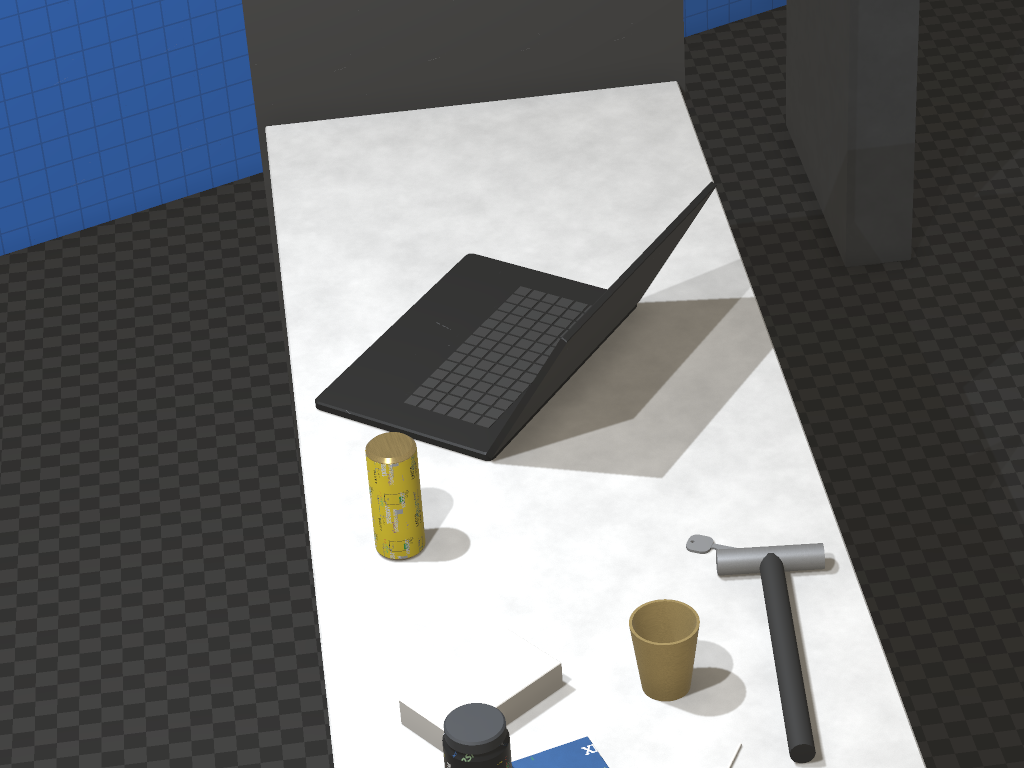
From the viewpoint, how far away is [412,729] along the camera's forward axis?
2702mm

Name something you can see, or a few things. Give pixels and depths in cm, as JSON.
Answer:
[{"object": "laptop", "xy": [490, 348], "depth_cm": 321.1}, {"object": "can", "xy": [395, 495], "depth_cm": 286.9}]

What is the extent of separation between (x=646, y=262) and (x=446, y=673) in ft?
1.849

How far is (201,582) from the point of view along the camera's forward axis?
14.353ft

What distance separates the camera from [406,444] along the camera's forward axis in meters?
2.863

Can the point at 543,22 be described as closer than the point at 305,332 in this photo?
No

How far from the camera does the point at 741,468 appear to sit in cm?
302.0

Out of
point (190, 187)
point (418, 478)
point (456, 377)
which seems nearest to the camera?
point (418, 478)

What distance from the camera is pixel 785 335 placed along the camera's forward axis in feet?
15.891

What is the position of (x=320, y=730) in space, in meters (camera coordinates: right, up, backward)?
(-0.280, -0.507, -4.078)

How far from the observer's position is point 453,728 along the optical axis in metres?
2.488

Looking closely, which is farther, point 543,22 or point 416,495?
point 543,22

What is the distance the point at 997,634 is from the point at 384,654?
5.305ft

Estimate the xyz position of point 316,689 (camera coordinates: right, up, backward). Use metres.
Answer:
(-0.291, -0.455, -4.153)

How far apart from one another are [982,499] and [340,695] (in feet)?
6.307

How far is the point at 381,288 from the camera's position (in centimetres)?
335.1

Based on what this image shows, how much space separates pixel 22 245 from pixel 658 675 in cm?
278.2

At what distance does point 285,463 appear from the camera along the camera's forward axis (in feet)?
15.154
